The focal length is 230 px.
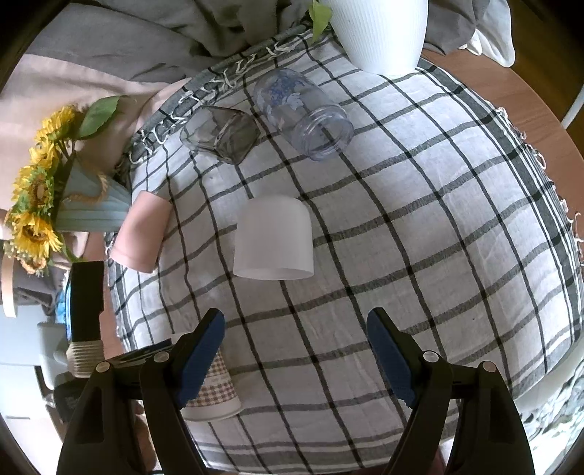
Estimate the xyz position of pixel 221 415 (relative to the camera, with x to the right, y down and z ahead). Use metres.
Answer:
(-0.074, 0.165, 0.173)

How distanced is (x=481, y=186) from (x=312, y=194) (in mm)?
184

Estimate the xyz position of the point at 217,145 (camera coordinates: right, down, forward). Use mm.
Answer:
(-89, -120, 225)

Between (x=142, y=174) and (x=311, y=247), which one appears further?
(x=142, y=174)

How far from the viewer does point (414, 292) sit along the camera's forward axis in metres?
0.178

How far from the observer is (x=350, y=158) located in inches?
8.66

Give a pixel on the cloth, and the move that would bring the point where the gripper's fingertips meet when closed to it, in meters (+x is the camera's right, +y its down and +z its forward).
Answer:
(419,238), offset (0.113, -0.048, 0.055)

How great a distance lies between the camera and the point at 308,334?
20.4cm

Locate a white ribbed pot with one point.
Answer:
[379, 33]

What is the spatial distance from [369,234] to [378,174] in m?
0.064

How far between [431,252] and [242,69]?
0.401 m

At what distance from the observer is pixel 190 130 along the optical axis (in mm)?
249

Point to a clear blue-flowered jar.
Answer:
(302, 113)

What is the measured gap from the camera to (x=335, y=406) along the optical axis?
0.180 meters

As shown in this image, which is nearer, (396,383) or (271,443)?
(396,383)

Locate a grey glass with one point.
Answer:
[221, 137]

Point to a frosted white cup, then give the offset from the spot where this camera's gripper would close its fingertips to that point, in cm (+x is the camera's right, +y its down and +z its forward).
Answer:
(274, 238), offset (-1.7, -4.6, 3.6)

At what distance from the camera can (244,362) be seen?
0.726ft

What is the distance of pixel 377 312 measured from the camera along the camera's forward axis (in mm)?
101

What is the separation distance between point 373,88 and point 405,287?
248 mm

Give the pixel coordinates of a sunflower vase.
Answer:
(87, 208)

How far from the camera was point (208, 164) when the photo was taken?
0.291 metres

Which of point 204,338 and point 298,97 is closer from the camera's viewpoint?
point 204,338
